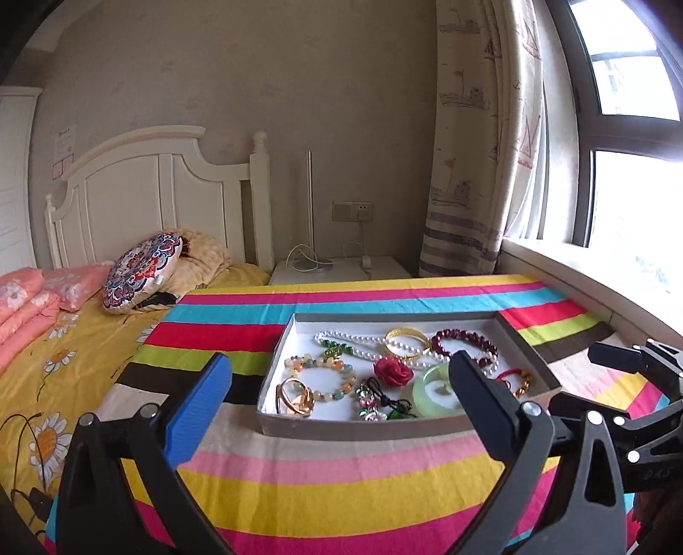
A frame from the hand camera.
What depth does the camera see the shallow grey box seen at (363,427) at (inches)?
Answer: 7.1 in
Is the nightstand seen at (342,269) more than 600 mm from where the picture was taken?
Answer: yes
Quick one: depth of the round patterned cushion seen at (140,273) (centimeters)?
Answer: 63.0 cm
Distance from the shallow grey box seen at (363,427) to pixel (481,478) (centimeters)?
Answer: 11.0 cm
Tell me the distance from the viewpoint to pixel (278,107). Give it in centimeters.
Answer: 90.2 cm
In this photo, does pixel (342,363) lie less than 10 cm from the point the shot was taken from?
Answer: no
